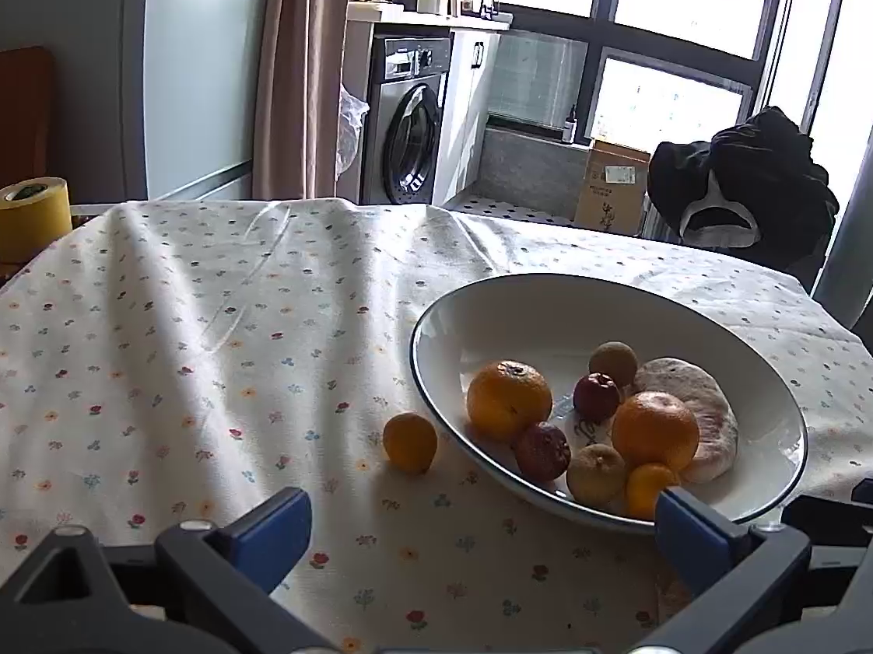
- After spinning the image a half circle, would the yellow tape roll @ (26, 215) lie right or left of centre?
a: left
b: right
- b
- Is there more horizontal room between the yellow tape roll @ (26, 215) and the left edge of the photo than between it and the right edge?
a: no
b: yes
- a
